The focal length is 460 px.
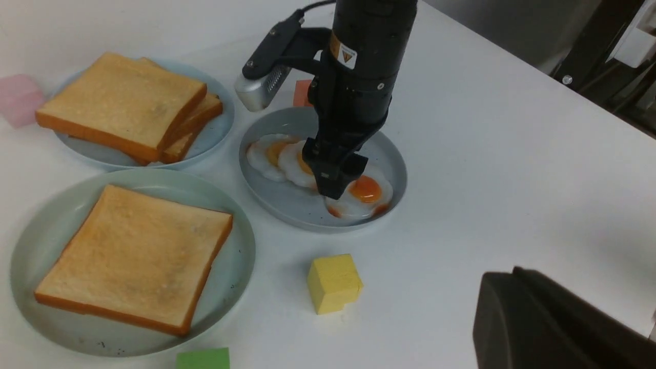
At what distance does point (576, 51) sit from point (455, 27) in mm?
214

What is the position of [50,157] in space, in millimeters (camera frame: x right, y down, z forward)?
(-278, -33, 462)

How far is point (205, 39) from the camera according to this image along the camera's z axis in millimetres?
626

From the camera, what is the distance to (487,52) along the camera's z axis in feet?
2.70

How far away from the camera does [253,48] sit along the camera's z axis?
0.68m

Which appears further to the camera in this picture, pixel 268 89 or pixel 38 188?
pixel 38 188

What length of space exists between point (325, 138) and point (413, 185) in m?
0.19

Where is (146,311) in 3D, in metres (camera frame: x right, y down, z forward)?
(-0.138, 0.091, 0.349)

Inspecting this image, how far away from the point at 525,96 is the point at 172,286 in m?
0.61

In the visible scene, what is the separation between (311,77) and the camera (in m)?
0.66

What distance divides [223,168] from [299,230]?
11.0 cm

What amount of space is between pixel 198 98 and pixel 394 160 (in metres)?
0.23

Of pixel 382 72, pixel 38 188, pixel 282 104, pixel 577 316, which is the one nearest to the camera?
pixel 577 316

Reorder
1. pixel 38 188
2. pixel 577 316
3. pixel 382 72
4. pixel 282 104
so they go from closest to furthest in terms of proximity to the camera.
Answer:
pixel 577 316 < pixel 382 72 < pixel 38 188 < pixel 282 104

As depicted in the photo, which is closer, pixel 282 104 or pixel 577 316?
pixel 577 316

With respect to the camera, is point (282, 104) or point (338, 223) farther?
point (282, 104)

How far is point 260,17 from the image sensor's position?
0.67 m

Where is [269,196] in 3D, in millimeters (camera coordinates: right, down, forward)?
(-63, 6, 476)

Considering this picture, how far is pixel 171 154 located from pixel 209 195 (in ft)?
0.21

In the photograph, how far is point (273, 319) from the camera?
0.39m

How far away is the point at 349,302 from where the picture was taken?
397 millimetres

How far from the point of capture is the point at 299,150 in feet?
1.59

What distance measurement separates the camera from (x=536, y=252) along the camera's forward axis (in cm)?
50.0
